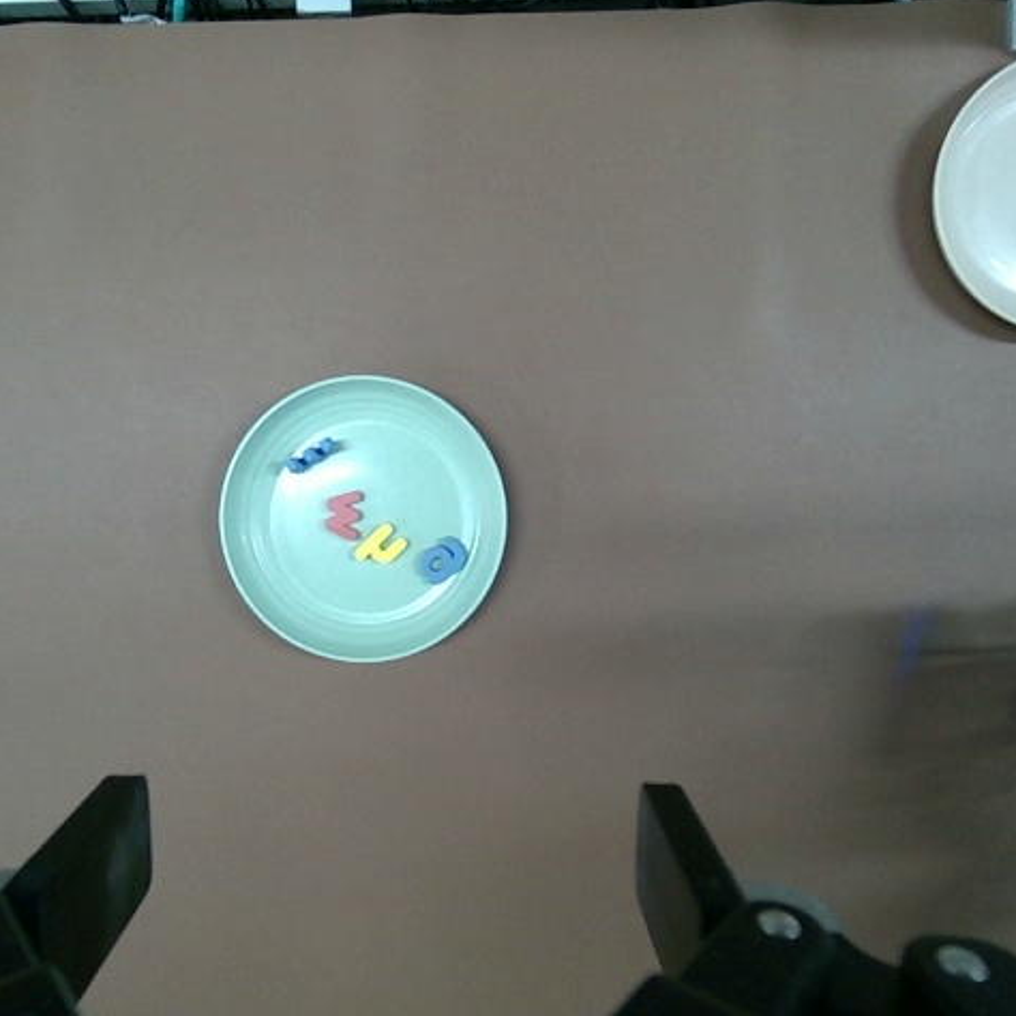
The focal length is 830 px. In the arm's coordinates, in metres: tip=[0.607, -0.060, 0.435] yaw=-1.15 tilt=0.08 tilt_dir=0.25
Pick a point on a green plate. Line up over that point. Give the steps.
Green plate: at (348, 599)
Where the gripper would land: (428, 592)
Offset right in the picture ~ -0.057 m
Offset up in the picture ~ -0.003 m
Picture right, in the arm's axes = (cos(yaw), sin(yaw)) = (cos(-1.15), sin(-1.15)) = (0.408, -0.913)
Picture up, in the arm's axes = (-sin(yaw), cos(yaw)) = (0.913, 0.408)
Move = offset right * picture right + offset up * picture up = -0.057 * (0.408, -0.913) + (-0.003) * (0.913, 0.408) = (-0.026, 0.051) m
Goal = tip + move = (0.607, -0.060) + (-0.026, 0.051) = (0.581, -0.009) m
Length of the move = sqrt((-0.026)**2 + 0.051**2) = 0.057 m
Lined up to begin with (within 0.02 m)? 0.057 >= 0.02, so no
